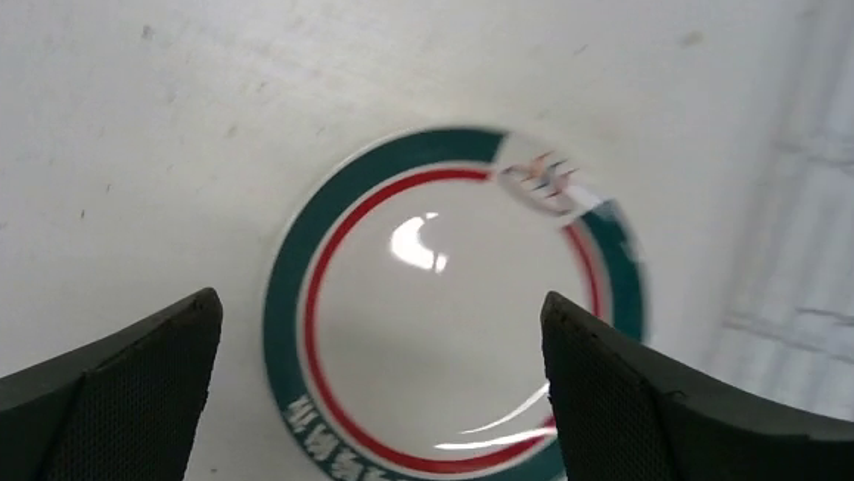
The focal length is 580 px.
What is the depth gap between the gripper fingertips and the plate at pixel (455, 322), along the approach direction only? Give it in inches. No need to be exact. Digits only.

3

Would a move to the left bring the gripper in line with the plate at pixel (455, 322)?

No.

